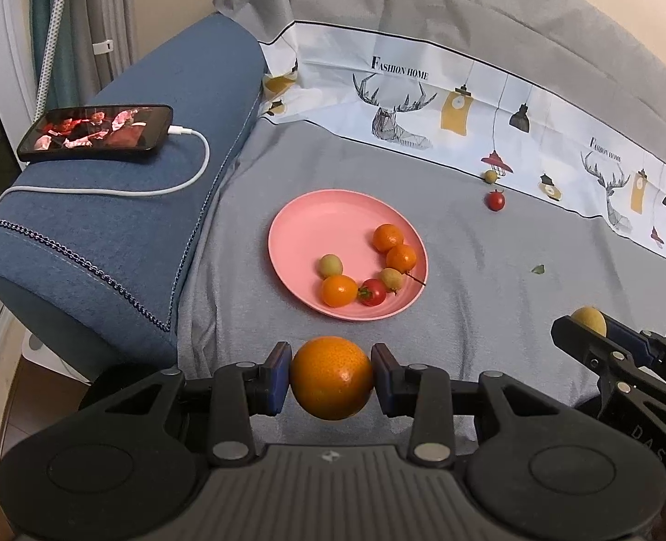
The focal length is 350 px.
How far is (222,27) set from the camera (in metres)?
0.494

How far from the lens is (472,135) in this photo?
0.674 metres

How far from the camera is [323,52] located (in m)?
0.607

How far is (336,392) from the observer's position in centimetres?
11.7

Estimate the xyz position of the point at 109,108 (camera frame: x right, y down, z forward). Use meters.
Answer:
(-0.232, -0.167, 0.271)

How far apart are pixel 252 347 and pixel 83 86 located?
77.5 centimetres

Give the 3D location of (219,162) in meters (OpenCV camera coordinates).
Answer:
(-0.154, -0.146, 0.432)

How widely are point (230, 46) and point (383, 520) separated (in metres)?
0.613

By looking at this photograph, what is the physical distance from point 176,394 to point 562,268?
0.620 m

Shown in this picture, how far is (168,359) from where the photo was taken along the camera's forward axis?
0.295 meters

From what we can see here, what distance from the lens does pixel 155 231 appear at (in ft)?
0.903

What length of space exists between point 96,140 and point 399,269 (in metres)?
0.364

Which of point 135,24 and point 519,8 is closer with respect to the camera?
point 519,8

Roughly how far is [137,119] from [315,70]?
0.484 meters

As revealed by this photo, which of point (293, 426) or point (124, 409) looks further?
point (293, 426)

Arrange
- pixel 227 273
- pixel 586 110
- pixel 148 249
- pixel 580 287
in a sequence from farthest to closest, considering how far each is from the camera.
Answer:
pixel 586 110 → pixel 580 287 → pixel 227 273 → pixel 148 249

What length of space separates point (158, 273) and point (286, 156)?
1.004ft

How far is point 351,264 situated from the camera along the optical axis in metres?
0.428

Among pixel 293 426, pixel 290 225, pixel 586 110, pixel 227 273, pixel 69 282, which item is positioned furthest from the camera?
pixel 586 110

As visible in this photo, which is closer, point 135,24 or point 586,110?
point 586,110

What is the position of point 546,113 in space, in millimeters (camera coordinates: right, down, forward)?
(517, -378, 649)

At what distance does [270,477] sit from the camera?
0.052m

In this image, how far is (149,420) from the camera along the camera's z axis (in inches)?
2.55
